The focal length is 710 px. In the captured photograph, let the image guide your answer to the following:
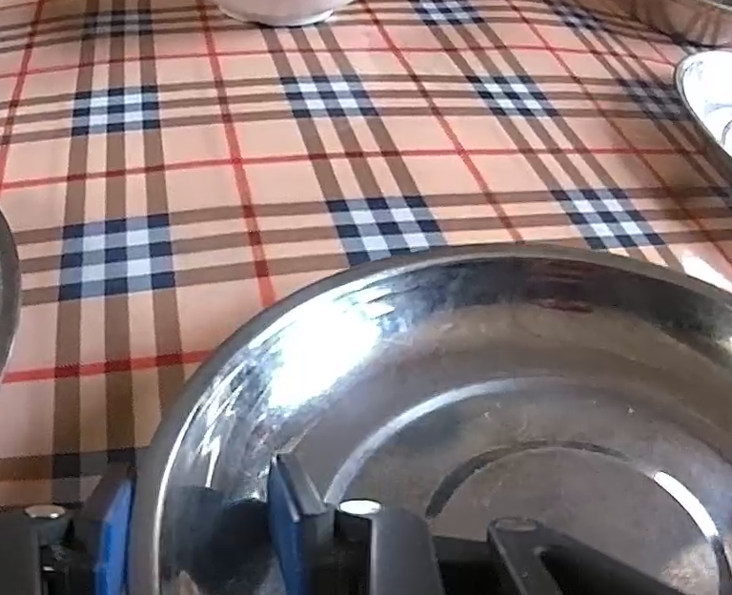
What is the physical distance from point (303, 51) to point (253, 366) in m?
0.249

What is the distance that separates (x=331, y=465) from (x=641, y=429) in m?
0.097

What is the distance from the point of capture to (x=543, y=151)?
1.087ft

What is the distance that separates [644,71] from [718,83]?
50mm

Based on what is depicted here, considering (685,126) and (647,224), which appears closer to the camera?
(647,224)

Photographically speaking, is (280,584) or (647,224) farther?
(647,224)

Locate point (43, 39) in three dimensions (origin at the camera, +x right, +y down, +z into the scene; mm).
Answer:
(-180, -153, 362)

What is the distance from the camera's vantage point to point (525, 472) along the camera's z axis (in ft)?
0.625

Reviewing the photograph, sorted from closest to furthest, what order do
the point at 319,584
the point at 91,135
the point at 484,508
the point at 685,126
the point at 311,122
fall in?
the point at 319,584, the point at 484,508, the point at 91,135, the point at 311,122, the point at 685,126

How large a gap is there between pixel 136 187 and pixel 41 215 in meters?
0.041

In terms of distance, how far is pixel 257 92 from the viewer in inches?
13.18

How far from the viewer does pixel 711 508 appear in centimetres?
18.7

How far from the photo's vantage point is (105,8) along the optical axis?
0.394m

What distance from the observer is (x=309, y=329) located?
0.620 feet

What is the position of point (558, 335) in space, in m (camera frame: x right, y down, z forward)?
(0.061, 0.011, 0.218)

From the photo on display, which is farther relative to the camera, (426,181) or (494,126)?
(494,126)

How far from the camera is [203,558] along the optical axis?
143 mm

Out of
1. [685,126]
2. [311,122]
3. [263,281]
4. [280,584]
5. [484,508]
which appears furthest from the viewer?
[685,126]

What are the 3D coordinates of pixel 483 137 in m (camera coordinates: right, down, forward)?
(0.058, -0.075, 0.332)

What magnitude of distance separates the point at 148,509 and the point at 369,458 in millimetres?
71

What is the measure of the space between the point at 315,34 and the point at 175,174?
0.513ft

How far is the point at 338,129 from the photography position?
320 millimetres

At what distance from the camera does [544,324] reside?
0.219 m
